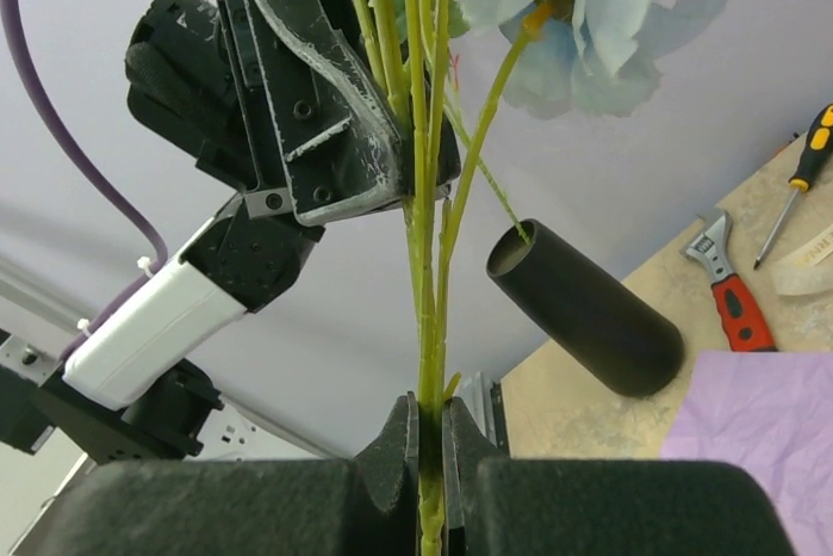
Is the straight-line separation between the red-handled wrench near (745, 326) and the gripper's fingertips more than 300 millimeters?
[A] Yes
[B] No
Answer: [A]
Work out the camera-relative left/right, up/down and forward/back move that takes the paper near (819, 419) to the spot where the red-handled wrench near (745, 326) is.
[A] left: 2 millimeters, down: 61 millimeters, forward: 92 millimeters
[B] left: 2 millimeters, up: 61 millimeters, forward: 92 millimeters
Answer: [B]
